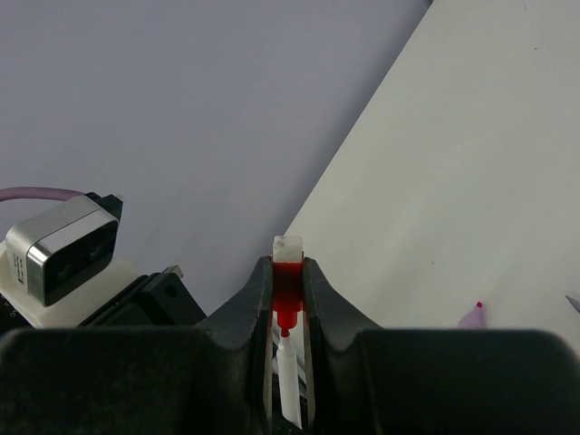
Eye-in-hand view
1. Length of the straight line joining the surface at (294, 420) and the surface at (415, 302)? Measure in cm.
27.6 cm
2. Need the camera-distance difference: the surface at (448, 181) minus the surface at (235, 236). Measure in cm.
-21.6 cm
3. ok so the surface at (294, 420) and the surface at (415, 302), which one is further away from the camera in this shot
the surface at (415, 302)
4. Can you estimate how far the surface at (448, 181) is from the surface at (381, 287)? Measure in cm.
16.4 cm
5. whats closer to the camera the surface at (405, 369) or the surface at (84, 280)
the surface at (405, 369)
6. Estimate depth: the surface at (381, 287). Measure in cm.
46.2 cm
